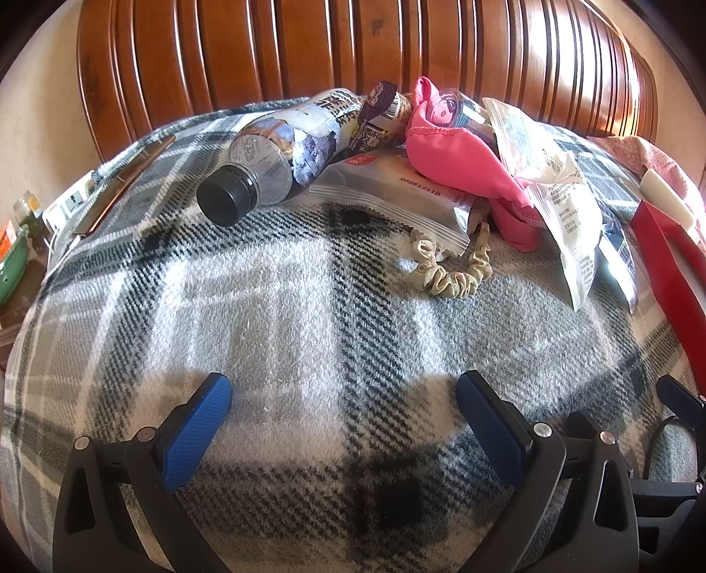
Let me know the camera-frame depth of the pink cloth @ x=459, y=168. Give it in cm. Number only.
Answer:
11.9
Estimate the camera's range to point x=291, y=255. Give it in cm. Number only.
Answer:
14.3
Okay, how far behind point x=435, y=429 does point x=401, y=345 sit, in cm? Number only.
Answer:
2.1
